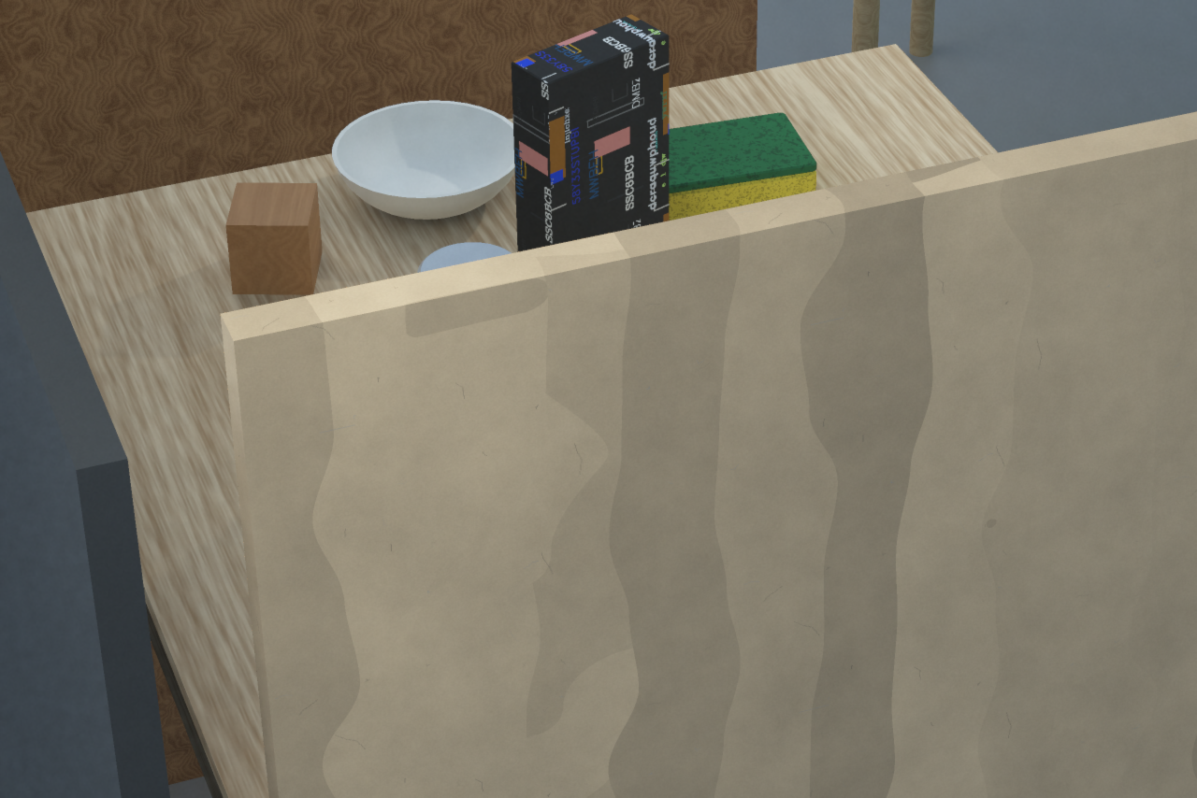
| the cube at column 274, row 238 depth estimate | 1.88 m |
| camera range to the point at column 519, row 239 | 1.85 m |
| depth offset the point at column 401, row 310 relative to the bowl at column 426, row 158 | -0.84 m |
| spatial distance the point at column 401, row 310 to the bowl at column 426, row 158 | 0.85 m |
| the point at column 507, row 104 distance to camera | 2.40 m |
